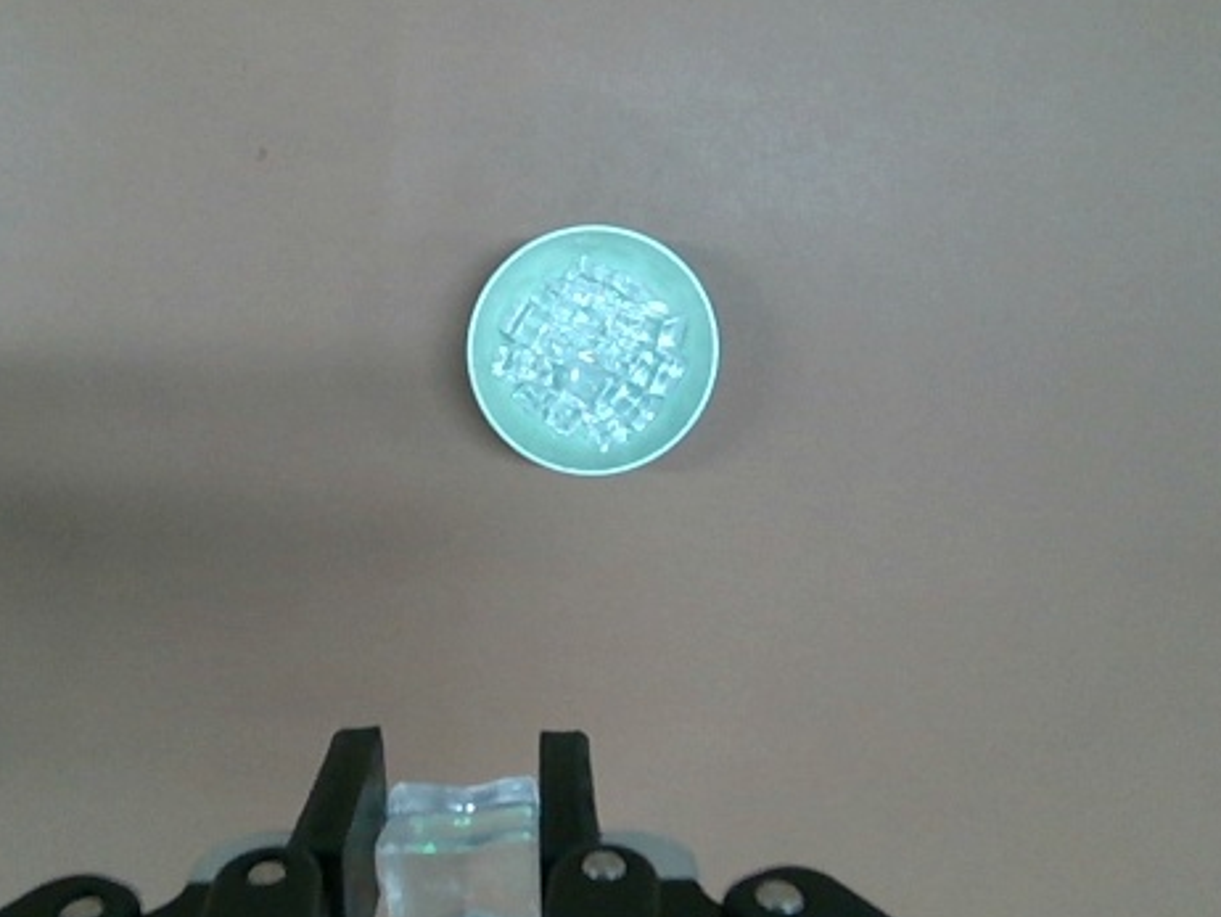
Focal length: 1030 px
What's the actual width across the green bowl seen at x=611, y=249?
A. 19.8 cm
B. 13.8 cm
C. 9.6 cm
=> B.
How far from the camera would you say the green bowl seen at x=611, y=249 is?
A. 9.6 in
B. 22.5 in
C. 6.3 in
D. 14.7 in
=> B.
